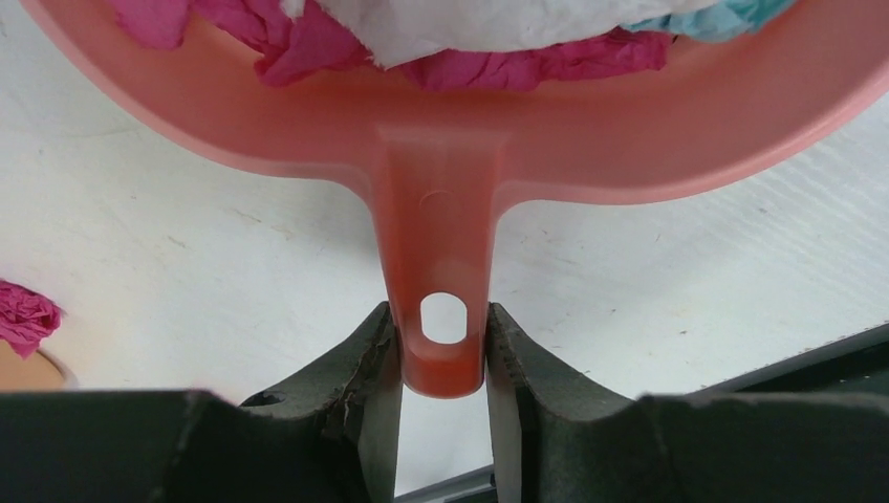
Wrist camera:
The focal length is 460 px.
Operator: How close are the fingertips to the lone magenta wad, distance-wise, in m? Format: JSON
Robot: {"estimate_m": 0.242}
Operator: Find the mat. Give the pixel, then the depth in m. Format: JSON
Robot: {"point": null, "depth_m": null}
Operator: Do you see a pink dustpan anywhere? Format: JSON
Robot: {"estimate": true}
